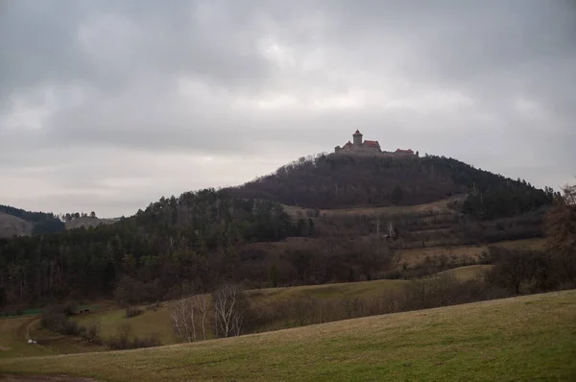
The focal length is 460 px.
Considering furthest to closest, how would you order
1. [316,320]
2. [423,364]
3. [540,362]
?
[316,320] > [423,364] > [540,362]

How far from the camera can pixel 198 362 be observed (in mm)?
28016

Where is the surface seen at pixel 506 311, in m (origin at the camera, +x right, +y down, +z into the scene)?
(13.59, 7.50, 28.89)

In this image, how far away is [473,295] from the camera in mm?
58375

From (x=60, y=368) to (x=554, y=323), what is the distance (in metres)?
29.4

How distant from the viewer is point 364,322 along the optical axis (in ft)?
117

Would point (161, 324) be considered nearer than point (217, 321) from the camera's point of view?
No

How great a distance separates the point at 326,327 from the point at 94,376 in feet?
54.5

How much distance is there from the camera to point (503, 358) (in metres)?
19.3

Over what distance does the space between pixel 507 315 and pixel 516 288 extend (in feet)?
120

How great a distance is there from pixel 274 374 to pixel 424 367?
7359 mm

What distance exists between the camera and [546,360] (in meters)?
17.7

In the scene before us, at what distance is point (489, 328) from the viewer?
24922 mm

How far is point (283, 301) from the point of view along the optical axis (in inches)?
3110

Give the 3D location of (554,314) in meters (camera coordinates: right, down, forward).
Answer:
(14.07, 6.51, 24.52)

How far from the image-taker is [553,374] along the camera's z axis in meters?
16.2

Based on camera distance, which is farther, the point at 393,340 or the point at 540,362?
the point at 393,340

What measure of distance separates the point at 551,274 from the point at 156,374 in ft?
172

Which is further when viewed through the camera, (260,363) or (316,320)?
(316,320)

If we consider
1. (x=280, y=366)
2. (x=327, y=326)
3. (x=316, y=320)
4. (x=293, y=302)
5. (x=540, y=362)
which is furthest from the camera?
(x=293, y=302)

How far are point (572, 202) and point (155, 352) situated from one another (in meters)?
51.0

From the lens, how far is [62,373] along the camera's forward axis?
2867 centimetres

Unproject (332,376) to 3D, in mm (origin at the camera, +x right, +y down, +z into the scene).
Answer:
(2051, 8533, 21328)
